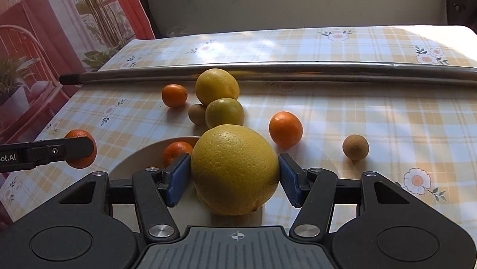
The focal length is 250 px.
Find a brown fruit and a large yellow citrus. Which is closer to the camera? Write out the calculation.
Brown fruit: at (355, 147), depth ≈ 21.8 cm
Large yellow citrus: at (234, 168), depth ≈ 11.5 cm
Depths: 11.5 < 21.8
Closer to the camera: large yellow citrus
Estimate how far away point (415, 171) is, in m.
0.194
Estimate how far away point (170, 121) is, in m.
0.358
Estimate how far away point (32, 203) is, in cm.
28.4
